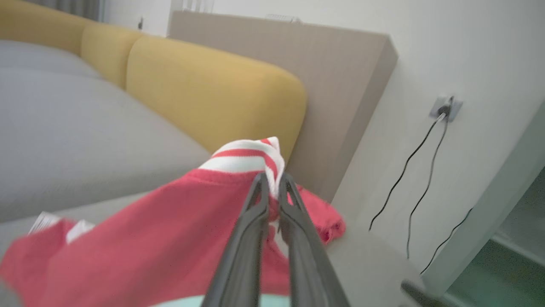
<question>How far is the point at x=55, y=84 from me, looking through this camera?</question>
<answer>0.783 metres.</answer>
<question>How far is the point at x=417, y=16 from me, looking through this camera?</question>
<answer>0.797 metres.</answer>
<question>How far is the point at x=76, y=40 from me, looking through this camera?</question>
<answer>1.781 metres.</answer>
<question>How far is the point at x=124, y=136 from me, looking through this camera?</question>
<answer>0.583 metres.</answer>
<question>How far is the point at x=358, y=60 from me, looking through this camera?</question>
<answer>0.732 metres.</answer>
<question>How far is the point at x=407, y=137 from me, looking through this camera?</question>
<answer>0.856 metres.</answer>
